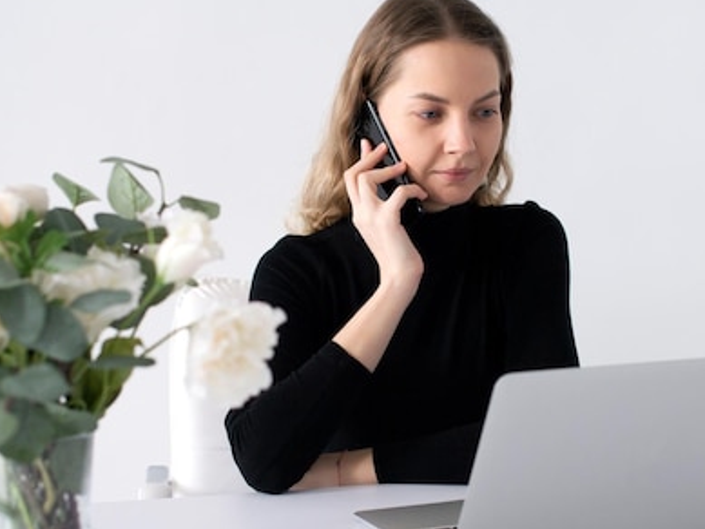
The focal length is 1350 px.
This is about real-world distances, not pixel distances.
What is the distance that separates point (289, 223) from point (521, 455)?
45.5 inches

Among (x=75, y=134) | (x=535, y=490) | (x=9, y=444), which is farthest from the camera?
(x=75, y=134)

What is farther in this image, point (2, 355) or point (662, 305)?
point (662, 305)

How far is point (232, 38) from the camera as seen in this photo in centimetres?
317

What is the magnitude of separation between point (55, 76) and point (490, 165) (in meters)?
1.19

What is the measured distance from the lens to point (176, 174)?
318cm

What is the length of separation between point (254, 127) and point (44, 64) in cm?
50

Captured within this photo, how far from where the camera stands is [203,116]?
10.4 feet

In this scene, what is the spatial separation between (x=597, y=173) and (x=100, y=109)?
127 cm

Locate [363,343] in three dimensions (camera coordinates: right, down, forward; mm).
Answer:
(16, 113, 1930)

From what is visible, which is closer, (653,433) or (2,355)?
(2,355)

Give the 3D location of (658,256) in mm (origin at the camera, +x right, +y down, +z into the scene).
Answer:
(812, -22, 3577)

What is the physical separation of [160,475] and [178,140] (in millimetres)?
1182

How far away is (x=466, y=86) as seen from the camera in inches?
84.6

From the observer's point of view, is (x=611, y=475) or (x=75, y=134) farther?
(x=75, y=134)

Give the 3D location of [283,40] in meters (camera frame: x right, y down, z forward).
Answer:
(-0.16, -0.53, 3.20)

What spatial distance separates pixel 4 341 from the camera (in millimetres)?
1146

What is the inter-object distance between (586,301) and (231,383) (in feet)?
8.10

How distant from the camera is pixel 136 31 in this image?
122 inches

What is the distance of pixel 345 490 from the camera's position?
185 cm

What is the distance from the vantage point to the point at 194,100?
3165 millimetres

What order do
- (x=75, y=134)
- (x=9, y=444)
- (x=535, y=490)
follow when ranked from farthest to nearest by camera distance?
(x=75, y=134) > (x=535, y=490) > (x=9, y=444)

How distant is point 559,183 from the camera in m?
3.46
